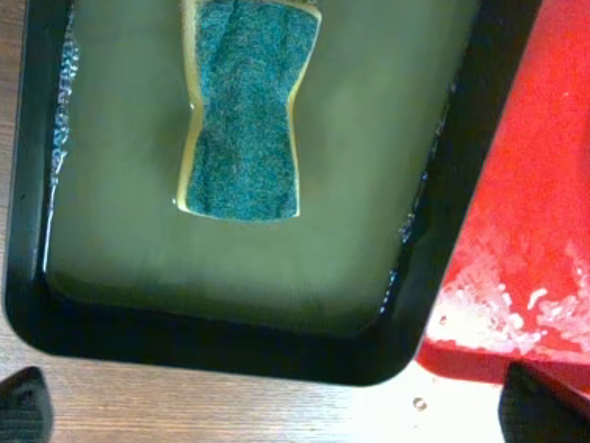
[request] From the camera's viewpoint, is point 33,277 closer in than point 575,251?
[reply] Yes.
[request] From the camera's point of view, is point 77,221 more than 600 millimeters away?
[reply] No.
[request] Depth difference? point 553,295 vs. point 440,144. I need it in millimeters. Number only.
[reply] 53
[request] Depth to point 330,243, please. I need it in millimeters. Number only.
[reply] 262
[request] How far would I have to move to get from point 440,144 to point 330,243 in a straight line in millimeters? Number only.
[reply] 73
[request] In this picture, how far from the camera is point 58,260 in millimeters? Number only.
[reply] 239
